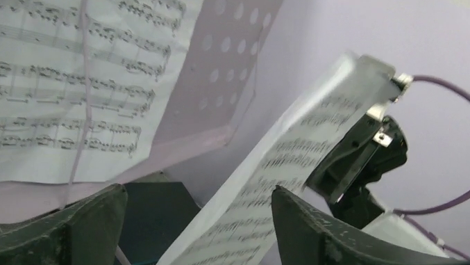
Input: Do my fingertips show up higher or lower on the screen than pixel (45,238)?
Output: Higher.
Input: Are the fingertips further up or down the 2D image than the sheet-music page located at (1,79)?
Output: Down.
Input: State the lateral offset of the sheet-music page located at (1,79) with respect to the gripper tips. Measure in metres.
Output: left 0.133
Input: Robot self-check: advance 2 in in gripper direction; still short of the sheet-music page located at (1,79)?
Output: Yes.
